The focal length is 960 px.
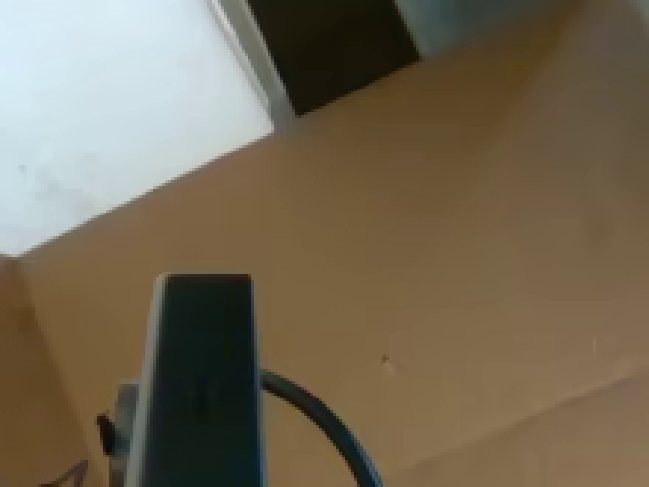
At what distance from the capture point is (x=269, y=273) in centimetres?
110.5

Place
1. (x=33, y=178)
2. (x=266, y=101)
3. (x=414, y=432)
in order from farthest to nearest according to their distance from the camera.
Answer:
1. (x=414, y=432)
2. (x=266, y=101)
3. (x=33, y=178)

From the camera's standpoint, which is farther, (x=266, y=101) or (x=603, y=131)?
(x=603, y=131)

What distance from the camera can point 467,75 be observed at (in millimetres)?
1097

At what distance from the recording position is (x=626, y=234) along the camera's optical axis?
1.056 metres

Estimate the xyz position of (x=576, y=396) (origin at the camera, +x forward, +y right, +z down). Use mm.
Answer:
(1047, 260, 162)

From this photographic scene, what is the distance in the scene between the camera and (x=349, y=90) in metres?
1.110

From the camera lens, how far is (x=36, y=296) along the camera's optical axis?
1147 mm

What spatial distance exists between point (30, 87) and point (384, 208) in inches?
19.33

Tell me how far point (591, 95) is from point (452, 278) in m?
0.241

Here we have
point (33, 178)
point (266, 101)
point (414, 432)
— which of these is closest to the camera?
point (33, 178)

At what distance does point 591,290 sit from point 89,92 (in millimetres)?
575

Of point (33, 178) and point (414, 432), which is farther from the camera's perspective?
point (414, 432)

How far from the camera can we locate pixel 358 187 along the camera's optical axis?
3.607ft

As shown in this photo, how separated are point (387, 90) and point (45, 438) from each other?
0.543 meters

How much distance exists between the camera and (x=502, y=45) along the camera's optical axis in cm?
109.5

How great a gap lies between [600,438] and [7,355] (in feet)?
2.083

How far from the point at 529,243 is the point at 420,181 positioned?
13.4 cm

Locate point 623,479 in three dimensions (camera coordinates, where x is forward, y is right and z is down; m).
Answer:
(1.032, 0.305, 0.246)

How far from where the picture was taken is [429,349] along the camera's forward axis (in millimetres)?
1071

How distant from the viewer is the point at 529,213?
1072mm

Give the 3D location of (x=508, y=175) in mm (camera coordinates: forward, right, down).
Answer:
(1079, 193, -72)
